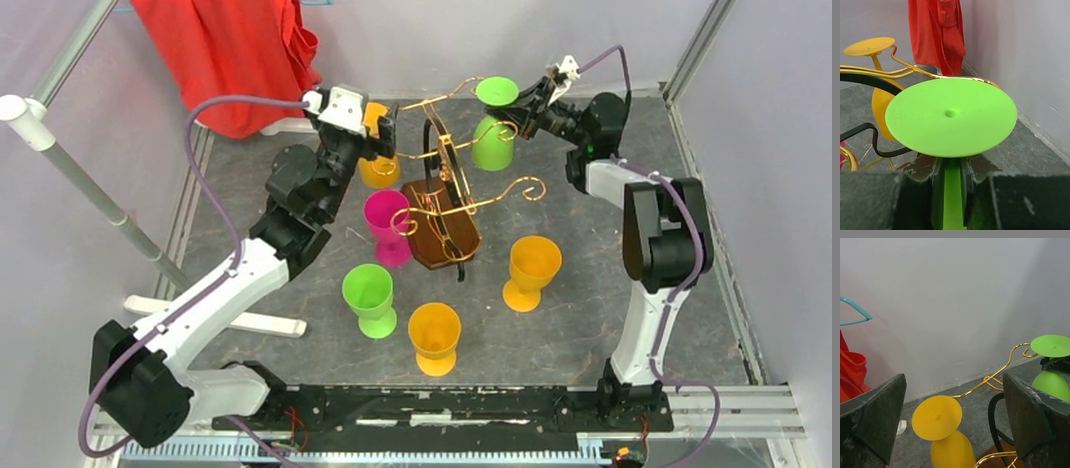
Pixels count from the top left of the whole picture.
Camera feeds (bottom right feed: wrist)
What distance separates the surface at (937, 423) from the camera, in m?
The camera is 0.260 meters from the surface at (937, 423).
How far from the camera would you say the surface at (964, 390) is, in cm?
Its depth is about 64.4 centimeters.
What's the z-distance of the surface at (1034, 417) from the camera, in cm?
Around 8.8 centimeters.
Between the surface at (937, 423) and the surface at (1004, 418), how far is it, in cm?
roughly 33.6 centimeters
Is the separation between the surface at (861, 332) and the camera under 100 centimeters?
yes
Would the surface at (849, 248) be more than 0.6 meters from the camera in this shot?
no
